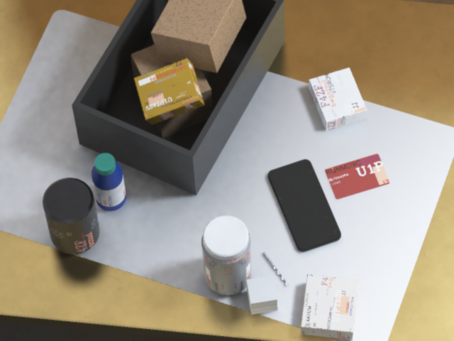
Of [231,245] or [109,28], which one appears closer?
[231,245]

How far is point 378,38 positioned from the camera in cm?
324.5

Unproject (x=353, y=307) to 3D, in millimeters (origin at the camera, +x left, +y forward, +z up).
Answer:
(-182, 3000, -197)

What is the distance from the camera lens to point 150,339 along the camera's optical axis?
12.261ft

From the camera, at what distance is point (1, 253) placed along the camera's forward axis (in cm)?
309.1

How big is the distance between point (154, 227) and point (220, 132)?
17.2cm

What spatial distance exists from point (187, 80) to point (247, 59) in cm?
9.9

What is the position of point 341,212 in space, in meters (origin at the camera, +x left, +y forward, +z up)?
(-0.170, 3.104, -0.062)

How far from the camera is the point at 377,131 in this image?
10.387ft

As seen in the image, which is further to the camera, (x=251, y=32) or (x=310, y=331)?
(x=251, y=32)

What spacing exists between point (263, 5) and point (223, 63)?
121 millimetres

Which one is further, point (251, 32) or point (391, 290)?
point (251, 32)

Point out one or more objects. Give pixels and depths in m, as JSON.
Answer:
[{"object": "bottle", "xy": [108, 182], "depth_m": 3.043}]

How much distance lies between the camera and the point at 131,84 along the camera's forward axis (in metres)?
3.214

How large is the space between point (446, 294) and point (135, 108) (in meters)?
0.557

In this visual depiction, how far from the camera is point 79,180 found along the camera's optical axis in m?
3.019

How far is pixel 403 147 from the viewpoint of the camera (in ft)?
10.341

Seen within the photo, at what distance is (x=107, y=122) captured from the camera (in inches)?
120.35
